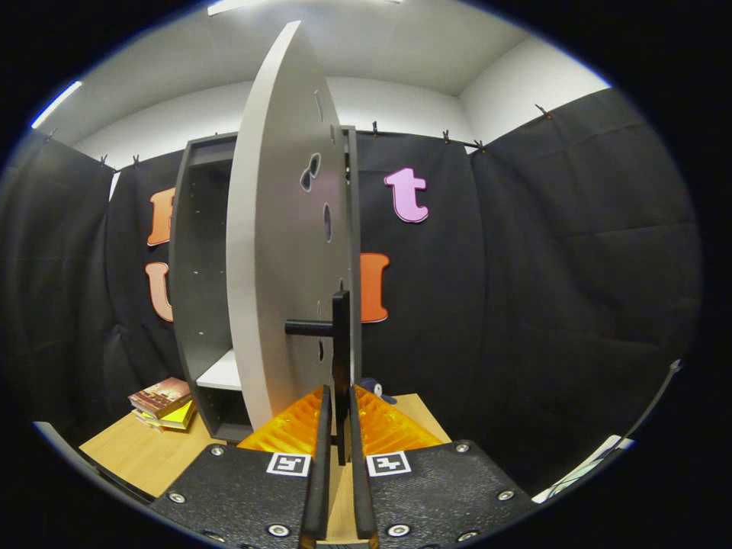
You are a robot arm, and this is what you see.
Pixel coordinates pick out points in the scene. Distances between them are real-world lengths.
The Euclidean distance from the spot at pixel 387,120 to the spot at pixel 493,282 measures 43.3 inches.
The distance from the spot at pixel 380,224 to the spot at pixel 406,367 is 25.7 inches.
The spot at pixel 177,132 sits 35.7 inches from the camera.
